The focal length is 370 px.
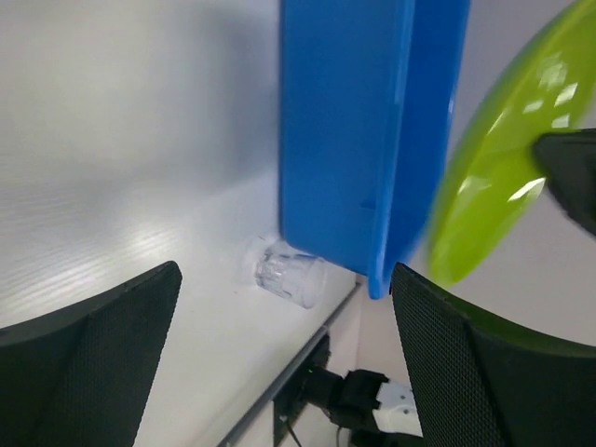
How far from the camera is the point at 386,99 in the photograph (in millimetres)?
333

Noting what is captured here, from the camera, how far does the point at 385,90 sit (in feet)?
1.09

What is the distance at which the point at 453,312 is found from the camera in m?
0.09

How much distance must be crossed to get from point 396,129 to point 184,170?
0.641 feet

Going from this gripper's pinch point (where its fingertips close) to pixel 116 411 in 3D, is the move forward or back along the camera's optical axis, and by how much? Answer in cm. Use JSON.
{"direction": "back", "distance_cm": 5.2}

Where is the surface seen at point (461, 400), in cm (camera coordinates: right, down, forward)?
(3.7, 4.0, 8.3)

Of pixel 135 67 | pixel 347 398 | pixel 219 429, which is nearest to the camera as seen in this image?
pixel 135 67

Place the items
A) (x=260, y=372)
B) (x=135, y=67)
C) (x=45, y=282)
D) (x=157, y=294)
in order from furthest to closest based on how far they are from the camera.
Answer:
1. (x=260, y=372)
2. (x=135, y=67)
3. (x=45, y=282)
4. (x=157, y=294)

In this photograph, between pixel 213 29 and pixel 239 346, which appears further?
pixel 239 346

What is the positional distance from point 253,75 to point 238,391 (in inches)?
14.90

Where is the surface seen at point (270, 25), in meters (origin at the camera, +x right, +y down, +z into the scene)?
(-0.029, -0.210, 0.378)

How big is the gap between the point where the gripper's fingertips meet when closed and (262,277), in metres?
0.30

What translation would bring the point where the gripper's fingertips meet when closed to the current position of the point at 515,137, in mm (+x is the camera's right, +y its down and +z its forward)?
(129, -67, 56)

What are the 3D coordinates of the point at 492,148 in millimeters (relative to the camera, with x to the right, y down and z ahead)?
(105, -42, 196)

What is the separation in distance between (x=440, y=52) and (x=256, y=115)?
15.35 inches

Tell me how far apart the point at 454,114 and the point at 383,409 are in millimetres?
512

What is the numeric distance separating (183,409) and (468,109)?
24.98 inches

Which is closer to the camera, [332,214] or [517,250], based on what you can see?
[332,214]

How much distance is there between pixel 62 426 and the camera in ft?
0.25

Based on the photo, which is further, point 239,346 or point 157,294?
point 239,346

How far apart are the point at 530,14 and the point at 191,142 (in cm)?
57.2

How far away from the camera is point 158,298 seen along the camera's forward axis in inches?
4.91

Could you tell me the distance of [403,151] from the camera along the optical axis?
0.67 meters

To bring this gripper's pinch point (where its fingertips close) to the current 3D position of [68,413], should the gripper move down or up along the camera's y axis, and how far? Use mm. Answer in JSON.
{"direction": "down", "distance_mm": 23}

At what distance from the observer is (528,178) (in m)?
0.23

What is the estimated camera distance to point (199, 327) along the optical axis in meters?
0.37

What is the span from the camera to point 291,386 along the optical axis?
1.920 feet
